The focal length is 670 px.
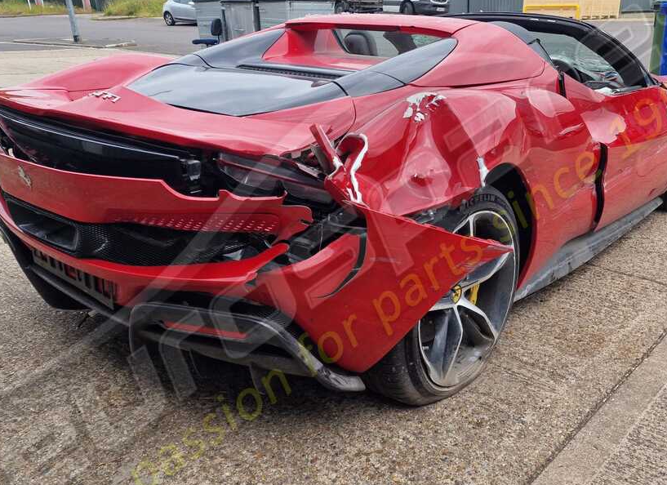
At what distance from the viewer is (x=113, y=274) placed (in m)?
2.10

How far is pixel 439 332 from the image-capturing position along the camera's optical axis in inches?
94.9

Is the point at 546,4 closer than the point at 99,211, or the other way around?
the point at 99,211

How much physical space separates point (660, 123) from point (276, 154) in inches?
104

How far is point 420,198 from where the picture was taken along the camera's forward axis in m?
2.09

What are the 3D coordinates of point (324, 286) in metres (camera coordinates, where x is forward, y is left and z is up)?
(1.96, 0.03, -0.13)

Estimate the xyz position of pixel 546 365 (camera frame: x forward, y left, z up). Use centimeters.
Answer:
(270, -86, -50)

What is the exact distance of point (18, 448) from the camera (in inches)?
89.1

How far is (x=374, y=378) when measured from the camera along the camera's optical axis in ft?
7.45

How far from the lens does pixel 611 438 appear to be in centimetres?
223

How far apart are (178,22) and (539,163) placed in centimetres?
2920

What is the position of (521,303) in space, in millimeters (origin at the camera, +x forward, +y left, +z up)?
(3263, -914, -296)

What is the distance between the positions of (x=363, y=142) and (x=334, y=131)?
0.48 ft

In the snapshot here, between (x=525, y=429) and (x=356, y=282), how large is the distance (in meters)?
0.85

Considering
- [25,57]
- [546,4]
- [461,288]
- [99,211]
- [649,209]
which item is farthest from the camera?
[546,4]

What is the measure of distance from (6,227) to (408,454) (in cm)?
173

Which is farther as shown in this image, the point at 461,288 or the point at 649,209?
the point at 649,209

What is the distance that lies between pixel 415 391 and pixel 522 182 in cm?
93

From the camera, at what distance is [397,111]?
2.13m

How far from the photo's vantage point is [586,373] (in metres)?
2.63

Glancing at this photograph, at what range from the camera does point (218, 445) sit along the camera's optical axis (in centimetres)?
226

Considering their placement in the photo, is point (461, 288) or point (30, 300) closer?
point (461, 288)

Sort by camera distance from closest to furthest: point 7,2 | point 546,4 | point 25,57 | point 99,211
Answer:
point 99,211 → point 25,57 → point 546,4 → point 7,2
